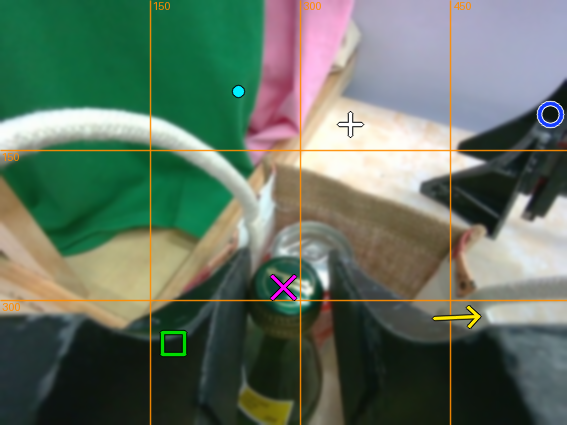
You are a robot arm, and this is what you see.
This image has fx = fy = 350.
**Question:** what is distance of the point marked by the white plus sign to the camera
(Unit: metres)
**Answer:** 0.532

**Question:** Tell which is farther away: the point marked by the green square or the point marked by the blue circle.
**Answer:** point marked by the blue circle

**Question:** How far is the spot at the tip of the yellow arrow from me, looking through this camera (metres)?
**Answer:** 0.160

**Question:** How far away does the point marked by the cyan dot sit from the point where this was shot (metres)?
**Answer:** 0.273

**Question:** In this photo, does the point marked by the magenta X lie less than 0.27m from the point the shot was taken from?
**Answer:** Yep

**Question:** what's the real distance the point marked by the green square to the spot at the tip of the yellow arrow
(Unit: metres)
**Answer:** 0.154

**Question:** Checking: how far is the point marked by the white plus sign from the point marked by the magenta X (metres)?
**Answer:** 0.450

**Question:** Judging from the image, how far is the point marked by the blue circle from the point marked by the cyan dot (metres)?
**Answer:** 0.278

